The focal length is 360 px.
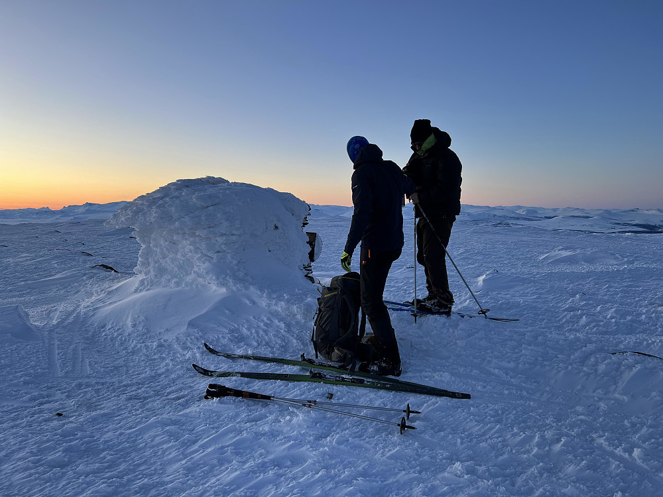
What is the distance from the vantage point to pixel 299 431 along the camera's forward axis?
2377mm

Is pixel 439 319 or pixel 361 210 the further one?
pixel 439 319

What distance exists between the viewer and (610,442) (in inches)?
90.9

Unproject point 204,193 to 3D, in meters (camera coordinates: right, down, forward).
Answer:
(-2.02, -0.87, 5.65)

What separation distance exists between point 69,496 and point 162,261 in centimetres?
439

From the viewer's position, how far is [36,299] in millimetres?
6332

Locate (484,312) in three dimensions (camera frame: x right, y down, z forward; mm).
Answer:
(2015, 843, 4691)

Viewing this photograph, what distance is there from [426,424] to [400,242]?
1.55 meters

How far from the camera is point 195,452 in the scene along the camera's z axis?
2.23 metres

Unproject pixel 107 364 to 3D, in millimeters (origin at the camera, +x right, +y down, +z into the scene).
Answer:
(-2412, 1247, 3836)

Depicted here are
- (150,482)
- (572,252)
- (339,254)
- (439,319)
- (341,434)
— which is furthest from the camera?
(339,254)

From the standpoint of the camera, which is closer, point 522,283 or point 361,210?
point 361,210

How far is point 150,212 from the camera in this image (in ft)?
18.4

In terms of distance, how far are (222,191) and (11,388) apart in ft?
11.7

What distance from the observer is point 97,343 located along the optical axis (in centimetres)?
442

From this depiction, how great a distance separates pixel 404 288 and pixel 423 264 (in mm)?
2153

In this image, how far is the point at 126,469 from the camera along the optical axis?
82.7 inches

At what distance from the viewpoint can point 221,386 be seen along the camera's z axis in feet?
9.62

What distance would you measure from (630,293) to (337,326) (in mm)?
4991

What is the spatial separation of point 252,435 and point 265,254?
11.9 feet

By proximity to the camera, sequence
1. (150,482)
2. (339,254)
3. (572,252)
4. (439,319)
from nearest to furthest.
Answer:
(150,482), (439,319), (572,252), (339,254)

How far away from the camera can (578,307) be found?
4980 mm
